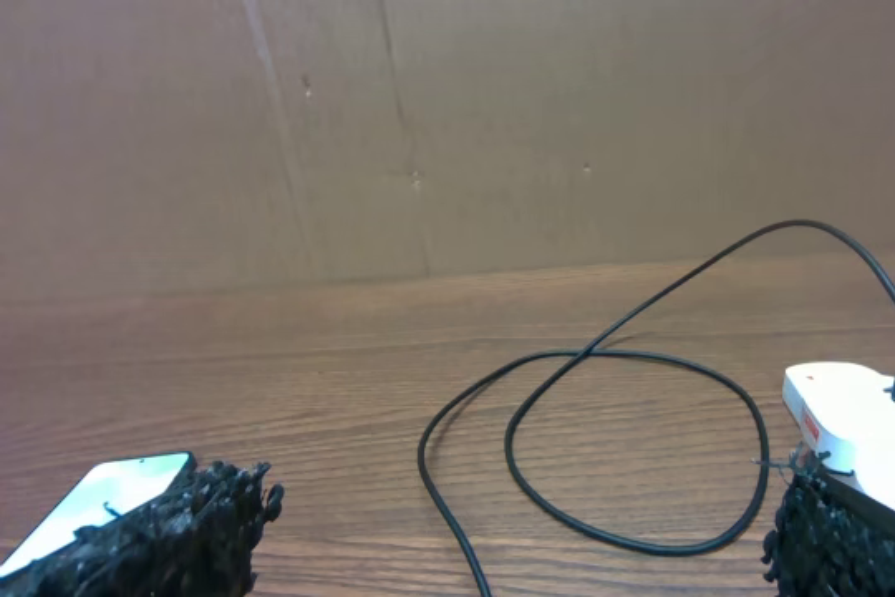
The arm's lateral step to align the jaws with the phone is 0.28 m to the left.
The estimated depth of the phone from the camera is 0.37 m.
